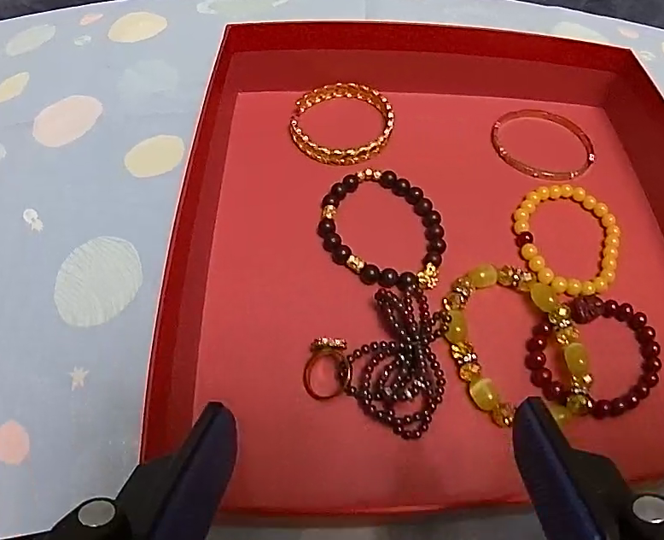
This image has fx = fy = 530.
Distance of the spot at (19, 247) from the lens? approx. 241 mm
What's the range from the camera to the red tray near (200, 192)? approx. 217 mm
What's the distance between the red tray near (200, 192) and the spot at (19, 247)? approx. 114 mm
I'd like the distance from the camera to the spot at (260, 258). approx. 234 mm
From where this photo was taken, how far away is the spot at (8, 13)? approx. 694 mm
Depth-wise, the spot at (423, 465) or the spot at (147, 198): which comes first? the spot at (423, 465)
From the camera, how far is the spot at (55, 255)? approx. 238 mm
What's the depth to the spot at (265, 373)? approx. 205 mm
